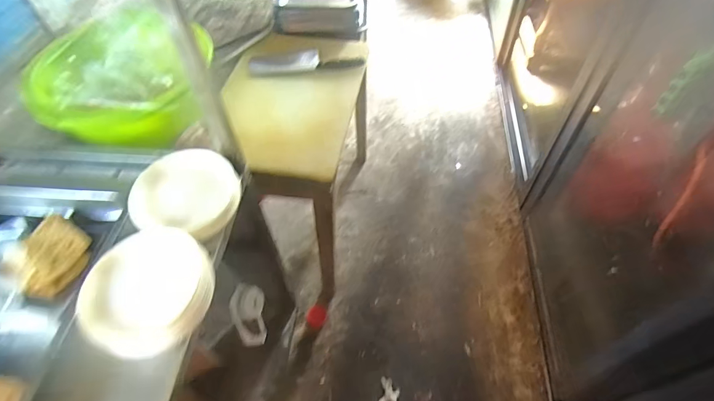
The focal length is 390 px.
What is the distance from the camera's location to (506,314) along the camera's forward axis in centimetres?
137.3

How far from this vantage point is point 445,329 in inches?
53.72

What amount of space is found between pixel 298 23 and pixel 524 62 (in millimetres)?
1503

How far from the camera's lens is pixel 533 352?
128.8cm

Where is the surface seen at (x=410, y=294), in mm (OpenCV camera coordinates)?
(196, 346, 1447)

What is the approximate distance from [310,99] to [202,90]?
1.302ft

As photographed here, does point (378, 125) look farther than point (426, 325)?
Yes

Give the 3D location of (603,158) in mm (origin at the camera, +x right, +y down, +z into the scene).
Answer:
(838, -143, 1336)

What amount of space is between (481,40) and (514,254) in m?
1.551

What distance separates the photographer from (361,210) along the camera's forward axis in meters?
1.640

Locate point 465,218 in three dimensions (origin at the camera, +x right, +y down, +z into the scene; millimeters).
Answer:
(444, 75, 1614)

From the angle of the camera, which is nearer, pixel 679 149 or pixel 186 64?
pixel 186 64

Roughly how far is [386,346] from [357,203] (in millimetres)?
596

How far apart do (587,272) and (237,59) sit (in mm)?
1271

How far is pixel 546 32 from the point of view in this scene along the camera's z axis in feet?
7.030

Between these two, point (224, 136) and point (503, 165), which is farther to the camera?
point (503, 165)

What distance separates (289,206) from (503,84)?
1326 millimetres

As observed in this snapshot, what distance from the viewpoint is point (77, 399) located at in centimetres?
50.4

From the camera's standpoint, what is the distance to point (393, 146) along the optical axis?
1846 millimetres

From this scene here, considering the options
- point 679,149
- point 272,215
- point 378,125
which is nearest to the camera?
point 679,149

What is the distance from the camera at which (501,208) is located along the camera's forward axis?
161.5cm

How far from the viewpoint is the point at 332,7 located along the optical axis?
43.38 inches

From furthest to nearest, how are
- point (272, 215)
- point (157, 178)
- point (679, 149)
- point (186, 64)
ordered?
point (272, 215) > point (679, 149) > point (157, 178) > point (186, 64)
